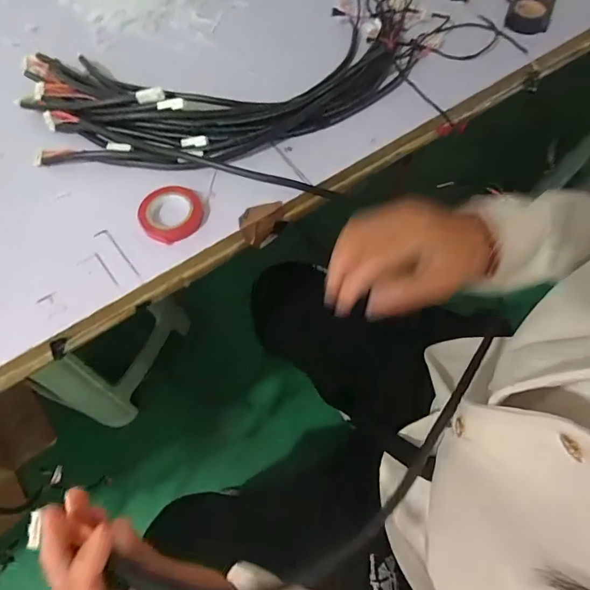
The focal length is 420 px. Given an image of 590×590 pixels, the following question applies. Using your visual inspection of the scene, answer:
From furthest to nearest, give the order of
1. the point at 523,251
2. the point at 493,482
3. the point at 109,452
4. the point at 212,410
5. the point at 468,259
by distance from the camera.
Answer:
1. the point at 212,410
2. the point at 109,452
3. the point at 523,251
4. the point at 468,259
5. the point at 493,482

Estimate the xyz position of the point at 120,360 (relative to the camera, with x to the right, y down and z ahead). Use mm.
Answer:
(-427, 160, 1042)

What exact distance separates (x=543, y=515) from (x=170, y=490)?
3.272 ft

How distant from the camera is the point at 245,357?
120.0 centimetres

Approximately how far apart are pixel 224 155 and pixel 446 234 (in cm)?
24.7

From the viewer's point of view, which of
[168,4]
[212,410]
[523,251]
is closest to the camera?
[523,251]

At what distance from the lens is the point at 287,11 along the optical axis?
3.002ft

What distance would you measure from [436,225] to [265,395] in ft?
2.933

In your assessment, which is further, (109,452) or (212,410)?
(212,410)

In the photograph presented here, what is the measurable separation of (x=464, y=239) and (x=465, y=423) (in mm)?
136

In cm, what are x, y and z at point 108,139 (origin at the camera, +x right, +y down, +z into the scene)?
(-19.8, -16.5, 45.0)

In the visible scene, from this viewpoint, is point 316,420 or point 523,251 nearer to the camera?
point 523,251

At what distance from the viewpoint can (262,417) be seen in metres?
1.133

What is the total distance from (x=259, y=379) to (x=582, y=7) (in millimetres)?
1056

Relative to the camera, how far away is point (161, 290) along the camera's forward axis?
1.316ft

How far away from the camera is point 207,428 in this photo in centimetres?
113.7

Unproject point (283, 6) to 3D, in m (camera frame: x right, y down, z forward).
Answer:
(-0.023, -0.613, 0.903)

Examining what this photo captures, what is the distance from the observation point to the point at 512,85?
1.676 feet

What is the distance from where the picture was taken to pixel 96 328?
38.7 cm

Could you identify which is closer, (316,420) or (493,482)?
(493,482)

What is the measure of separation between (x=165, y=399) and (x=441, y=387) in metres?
0.850

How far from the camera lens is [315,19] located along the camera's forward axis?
94.4 cm

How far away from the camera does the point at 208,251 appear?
40.7 cm
